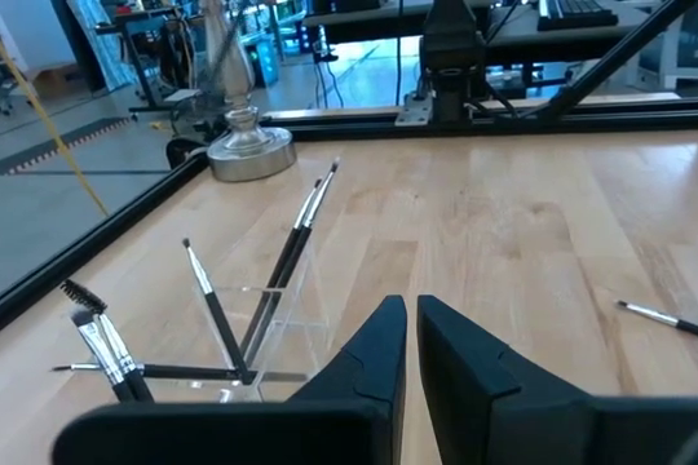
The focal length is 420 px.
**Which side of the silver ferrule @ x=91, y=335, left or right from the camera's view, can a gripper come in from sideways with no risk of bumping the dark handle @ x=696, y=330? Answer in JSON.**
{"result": "left"}

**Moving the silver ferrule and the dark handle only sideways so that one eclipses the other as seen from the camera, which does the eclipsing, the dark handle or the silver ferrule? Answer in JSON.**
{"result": "the silver ferrule"}

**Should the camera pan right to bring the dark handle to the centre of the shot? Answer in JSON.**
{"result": "yes"}

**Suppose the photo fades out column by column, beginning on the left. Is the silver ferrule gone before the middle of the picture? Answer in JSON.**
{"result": "yes"}

